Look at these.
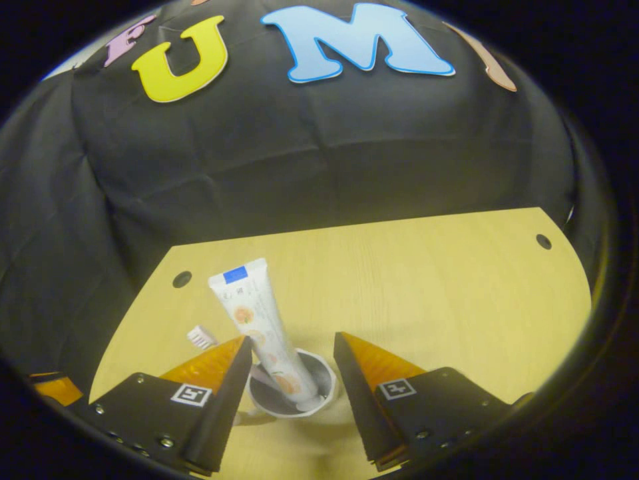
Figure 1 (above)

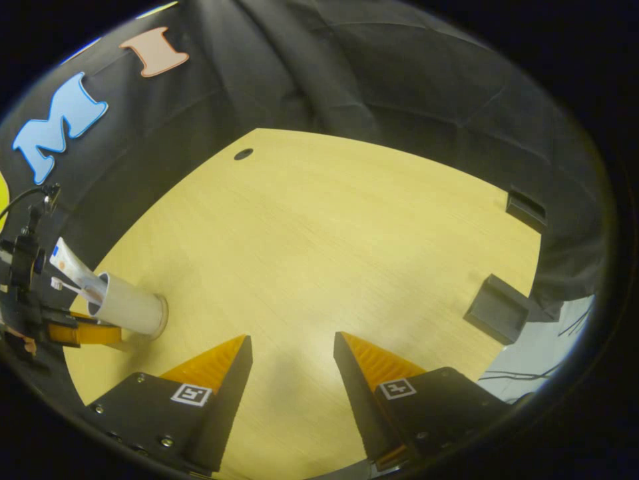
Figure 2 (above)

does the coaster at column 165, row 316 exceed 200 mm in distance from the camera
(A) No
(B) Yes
(B) Yes
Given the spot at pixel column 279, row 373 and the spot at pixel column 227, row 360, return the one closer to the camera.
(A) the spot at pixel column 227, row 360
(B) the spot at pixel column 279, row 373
(A) the spot at pixel column 227, row 360
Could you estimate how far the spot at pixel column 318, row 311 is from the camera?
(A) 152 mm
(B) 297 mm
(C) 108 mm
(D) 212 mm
(D) 212 mm
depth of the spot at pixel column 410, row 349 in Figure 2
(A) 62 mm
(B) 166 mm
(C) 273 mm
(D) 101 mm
(B) 166 mm
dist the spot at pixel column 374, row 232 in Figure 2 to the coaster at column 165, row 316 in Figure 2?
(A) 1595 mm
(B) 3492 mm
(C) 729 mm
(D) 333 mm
(D) 333 mm
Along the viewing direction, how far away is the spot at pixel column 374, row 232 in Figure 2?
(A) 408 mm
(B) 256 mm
(B) 256 mm
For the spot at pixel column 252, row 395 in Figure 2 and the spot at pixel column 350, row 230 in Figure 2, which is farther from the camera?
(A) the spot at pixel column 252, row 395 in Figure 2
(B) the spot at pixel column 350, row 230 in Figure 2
(B) the spot at pixel column 350, row 230 in Figure 2
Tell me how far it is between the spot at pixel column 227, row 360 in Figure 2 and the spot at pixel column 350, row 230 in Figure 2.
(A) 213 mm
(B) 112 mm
(A) 213 mm
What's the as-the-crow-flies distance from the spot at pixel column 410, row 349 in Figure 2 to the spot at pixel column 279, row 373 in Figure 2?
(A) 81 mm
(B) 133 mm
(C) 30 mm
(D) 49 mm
(B) 133 mm
